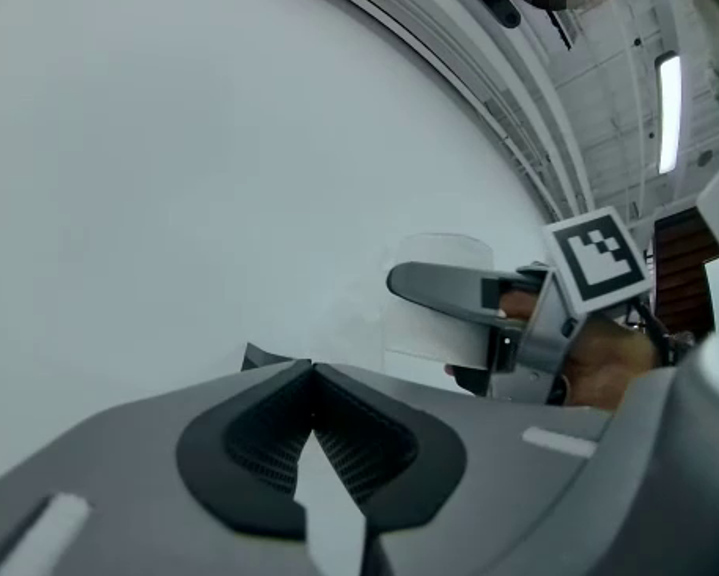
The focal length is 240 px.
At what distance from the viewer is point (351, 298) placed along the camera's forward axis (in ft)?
1.561

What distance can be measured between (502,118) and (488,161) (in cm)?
60.1

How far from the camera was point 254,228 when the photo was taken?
36.0 centimetres

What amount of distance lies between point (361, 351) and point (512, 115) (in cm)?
194.2

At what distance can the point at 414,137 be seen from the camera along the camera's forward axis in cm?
74.4

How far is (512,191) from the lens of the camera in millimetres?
1384

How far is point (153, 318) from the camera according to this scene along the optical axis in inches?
9.96

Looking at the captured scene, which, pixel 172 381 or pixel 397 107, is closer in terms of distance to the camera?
pixel 172 381

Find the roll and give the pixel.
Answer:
[439,336]

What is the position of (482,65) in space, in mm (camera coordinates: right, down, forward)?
(833, -1298, 1038)

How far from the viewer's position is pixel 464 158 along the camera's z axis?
3.249 ft

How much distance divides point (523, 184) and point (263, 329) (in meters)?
2.144

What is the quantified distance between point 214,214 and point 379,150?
495mm

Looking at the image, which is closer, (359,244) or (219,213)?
(219,213)

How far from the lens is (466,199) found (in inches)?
35.28

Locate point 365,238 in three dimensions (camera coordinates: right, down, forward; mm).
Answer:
(16, -109, 520)

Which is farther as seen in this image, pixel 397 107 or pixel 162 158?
pixel 397 107

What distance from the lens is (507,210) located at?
122.7cm
